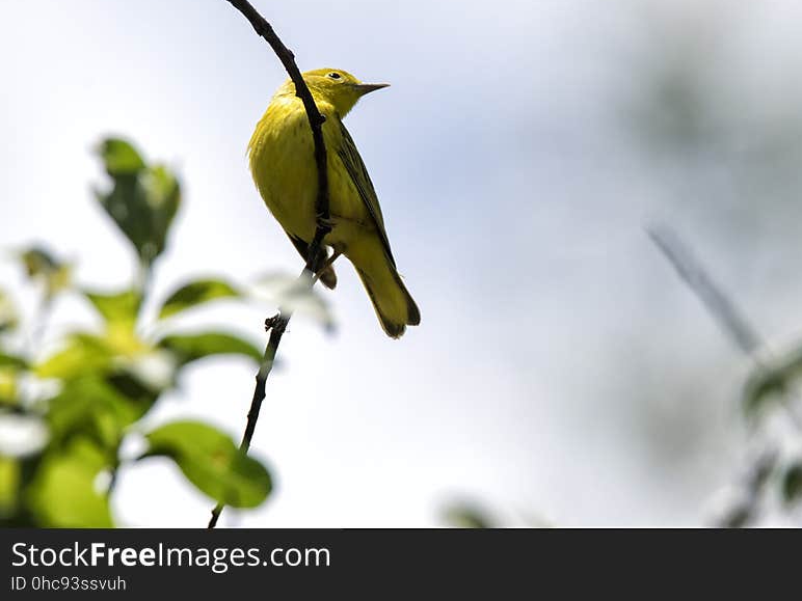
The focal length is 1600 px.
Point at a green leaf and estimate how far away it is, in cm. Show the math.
Location: (212, 463)
Endpoints: (156, 429), (266, 496)
Size in the image = sqrt((266 - 156)**2 + (496 - 429)**2) = 129 px
True size ~ 5.0 cm
Depth = focal length * true size / size in the image = 1600 * 5.0 / 129 = 62.0 cm
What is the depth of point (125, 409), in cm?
61.0
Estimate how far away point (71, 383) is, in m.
0.60
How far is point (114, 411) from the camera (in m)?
0.61
